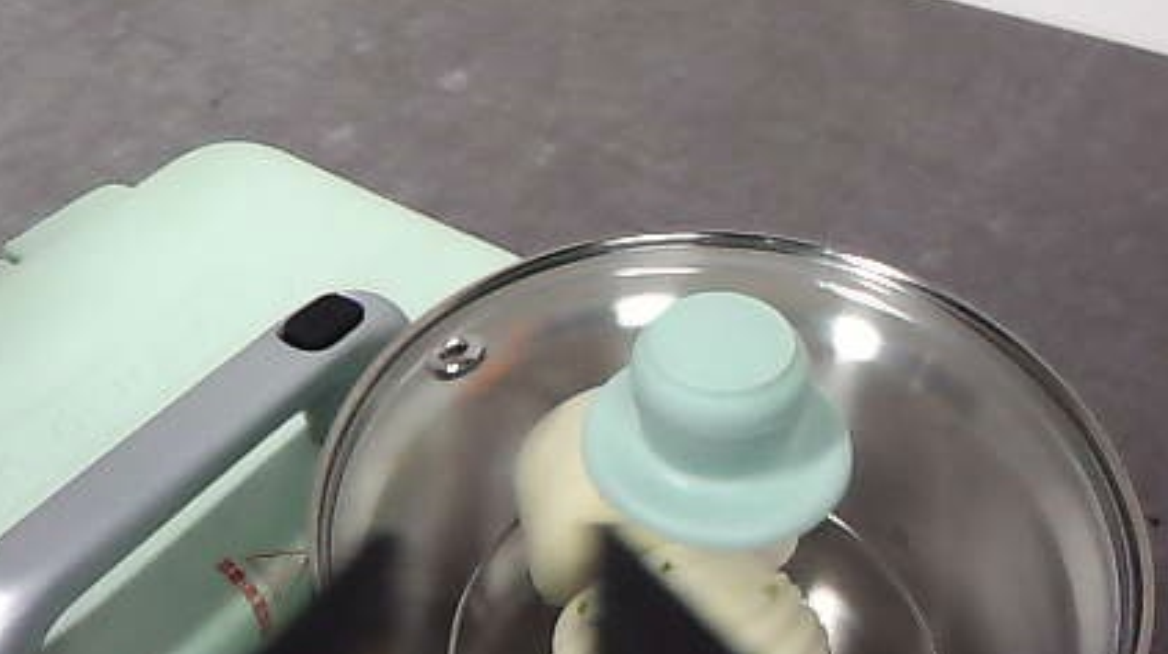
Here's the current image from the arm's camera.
- Report the depth value at the lid knob. Measure in inches. Leave out the unit.
= 8.5
- Is the lid knob more than 3in in width? (Y/N)
= N
